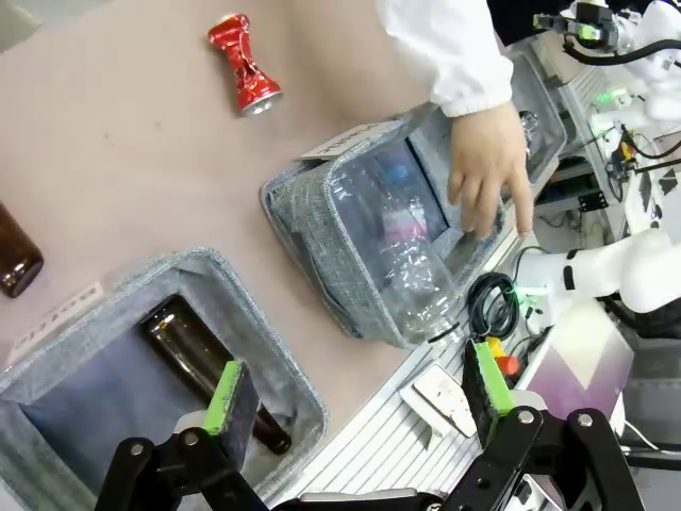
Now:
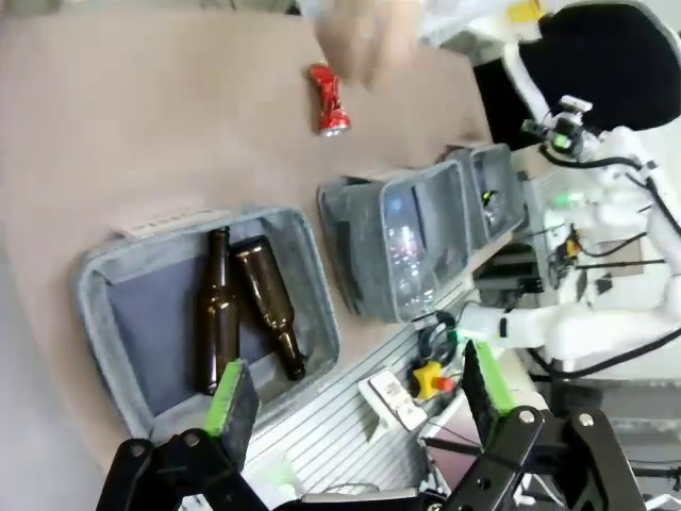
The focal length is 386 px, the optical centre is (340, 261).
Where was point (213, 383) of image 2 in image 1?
hidden
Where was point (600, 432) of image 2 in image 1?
on the gripper
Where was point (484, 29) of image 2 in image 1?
out of view
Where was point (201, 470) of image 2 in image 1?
on the gripper
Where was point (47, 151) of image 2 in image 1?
out of view
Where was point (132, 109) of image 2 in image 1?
out of view
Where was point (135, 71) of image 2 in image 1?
out of view
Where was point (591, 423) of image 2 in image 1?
on the gripper
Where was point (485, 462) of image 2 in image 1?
on the gripper
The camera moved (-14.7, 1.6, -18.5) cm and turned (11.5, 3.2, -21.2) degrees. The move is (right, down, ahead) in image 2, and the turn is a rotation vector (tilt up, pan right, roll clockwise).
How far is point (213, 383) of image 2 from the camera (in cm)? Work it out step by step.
Same point in image 1: hidden, so can't triangulate
Depth ≈ 41.5 cm
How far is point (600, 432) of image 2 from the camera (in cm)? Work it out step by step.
Same point in image 1: it moves with the camera, so can't triangulate
Depth ≈ 7.9 cm
